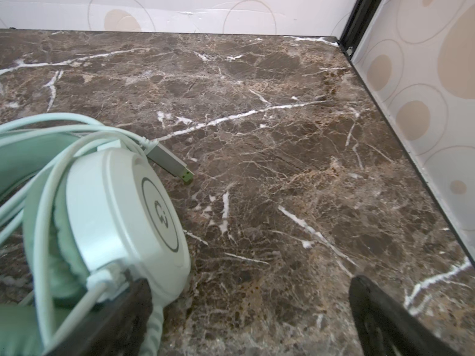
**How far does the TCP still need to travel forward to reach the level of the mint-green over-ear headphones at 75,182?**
Roughly 23 mm.

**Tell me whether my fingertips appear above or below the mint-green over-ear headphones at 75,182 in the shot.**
Below.

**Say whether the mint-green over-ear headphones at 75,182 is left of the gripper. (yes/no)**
Yes.

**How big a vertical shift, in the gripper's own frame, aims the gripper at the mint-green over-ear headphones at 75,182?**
Up: 40 mm.

